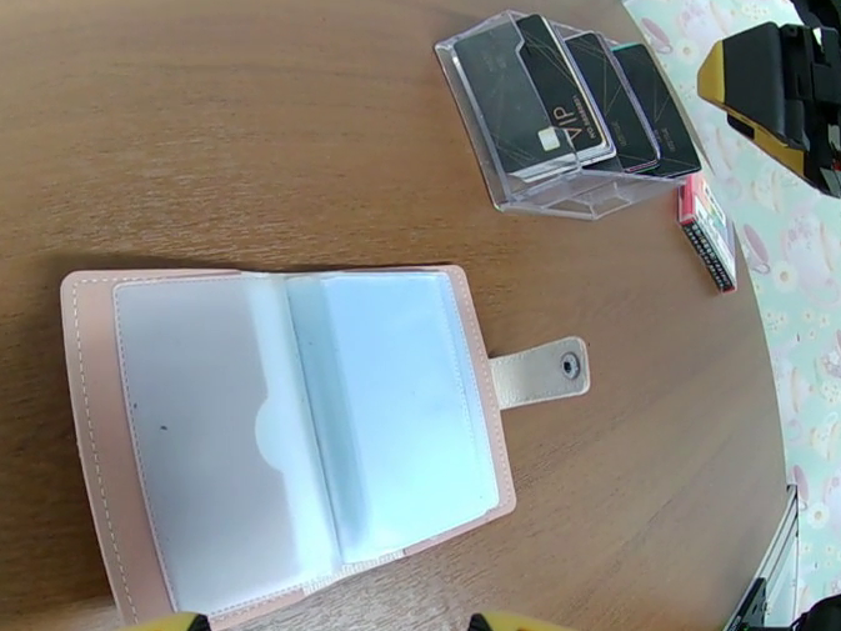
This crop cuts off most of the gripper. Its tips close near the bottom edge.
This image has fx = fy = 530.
### Find the distance between the black card at (680, 159) and the camera.
A) 33 centimetres B) 23 centimetres
B

### Looking at the image, how far left or right of the fingertips is the black card at (680, 159)?
A) right 18 centimetres B) left 18 centimetres
A

